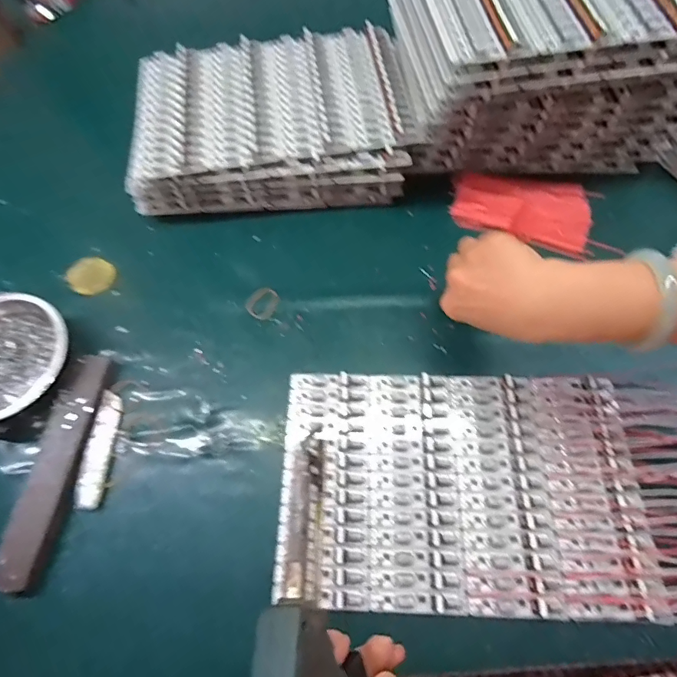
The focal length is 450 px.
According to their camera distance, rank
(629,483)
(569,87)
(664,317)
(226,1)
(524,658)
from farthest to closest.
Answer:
(226,1) > (569,87) > (629,483) > (524,658) > (664,317)

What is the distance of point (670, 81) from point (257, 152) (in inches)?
16.56

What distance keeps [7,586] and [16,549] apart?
0.087 feet

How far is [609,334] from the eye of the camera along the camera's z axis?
0.301 meters

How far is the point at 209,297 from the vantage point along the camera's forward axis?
485 mm

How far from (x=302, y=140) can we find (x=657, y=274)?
0.348 m

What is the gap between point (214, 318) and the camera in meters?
0.473

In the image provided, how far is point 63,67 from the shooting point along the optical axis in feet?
2.469

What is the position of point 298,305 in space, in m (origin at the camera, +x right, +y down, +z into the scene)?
(-0.041, -0.035, 0.471)

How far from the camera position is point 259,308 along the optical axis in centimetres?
47.1

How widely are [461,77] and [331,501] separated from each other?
0.388 metres

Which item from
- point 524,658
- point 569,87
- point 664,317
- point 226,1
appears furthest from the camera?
point 226,1

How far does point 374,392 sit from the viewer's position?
42.5 centimetres

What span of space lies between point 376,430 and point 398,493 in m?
0.058

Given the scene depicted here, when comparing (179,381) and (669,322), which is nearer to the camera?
(669,322)

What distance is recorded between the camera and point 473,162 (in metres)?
0.522

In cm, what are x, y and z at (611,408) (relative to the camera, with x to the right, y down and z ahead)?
(24.6, 6.3, 40.5)

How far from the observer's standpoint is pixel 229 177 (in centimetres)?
48.1

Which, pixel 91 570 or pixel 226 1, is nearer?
pixel 91 570

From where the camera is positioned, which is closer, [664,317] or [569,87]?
[664,317]

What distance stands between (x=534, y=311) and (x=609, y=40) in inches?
10.26

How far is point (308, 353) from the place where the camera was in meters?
0.452

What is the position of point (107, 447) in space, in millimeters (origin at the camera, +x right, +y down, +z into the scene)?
(-209, 98, 407)
